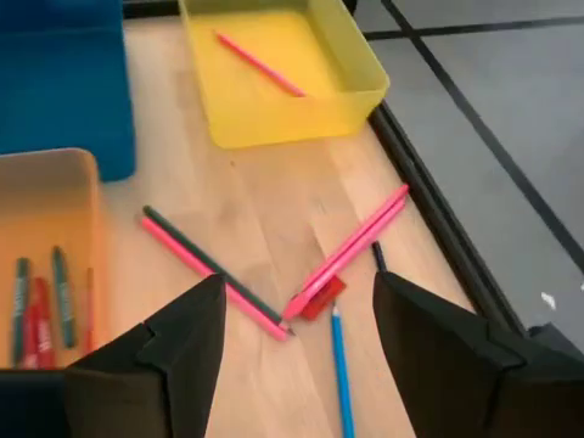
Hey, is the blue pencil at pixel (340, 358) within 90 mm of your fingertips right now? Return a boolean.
False
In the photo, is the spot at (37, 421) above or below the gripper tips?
Below.
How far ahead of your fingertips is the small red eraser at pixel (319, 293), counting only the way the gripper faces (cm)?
19.6 cm.
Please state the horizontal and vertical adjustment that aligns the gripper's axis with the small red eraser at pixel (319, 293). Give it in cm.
3.9 cm to the right and 12.0 cm down.
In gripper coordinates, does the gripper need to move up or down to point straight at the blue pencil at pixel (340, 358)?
Down.
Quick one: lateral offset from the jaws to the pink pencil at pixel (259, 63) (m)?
0.013 m to the left.
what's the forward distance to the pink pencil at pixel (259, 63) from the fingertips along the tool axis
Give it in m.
0.426 m.
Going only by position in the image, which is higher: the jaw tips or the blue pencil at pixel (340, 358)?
The jaw tips.
